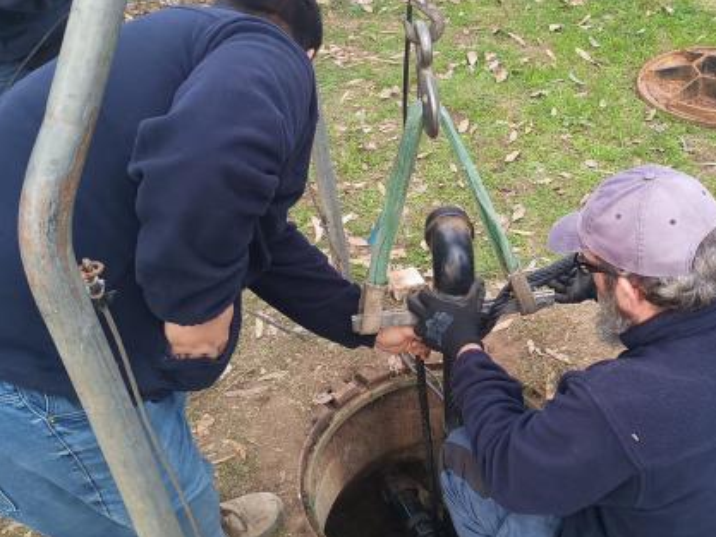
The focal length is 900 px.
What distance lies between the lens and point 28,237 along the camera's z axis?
56.5 inches

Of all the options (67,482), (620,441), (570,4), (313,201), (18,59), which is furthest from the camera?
(570,4)

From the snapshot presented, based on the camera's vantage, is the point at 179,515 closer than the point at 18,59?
Yes

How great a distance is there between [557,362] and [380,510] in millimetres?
1109

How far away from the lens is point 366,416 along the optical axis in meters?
3.86

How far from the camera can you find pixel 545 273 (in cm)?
247

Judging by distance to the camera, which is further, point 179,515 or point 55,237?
point 179,515

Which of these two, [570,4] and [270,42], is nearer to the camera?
[270,42]

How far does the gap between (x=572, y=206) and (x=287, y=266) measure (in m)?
2.37

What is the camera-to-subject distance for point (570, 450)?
6.50 feet

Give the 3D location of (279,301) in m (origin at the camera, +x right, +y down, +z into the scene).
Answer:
(-0.24, 0.10, 2.90)

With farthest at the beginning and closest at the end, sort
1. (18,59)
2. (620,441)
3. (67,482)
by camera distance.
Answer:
(18,59) → (67,482) → (620,441)

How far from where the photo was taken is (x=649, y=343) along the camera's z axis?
6.83ft

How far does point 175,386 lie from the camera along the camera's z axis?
7.58ft

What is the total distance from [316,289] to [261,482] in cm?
106

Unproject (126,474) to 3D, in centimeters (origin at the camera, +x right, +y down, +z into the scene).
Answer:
(-42, 37, 174)

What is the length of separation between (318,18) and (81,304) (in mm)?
1106

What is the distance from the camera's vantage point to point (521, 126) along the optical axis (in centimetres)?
537

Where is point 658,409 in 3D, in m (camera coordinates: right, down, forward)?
(0.64, 0.30, 1.91)

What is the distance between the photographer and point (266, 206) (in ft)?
6.29

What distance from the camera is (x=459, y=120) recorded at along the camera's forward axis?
216 inches

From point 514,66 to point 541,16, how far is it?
79 cm

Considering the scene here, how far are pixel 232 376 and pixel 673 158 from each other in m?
2.72
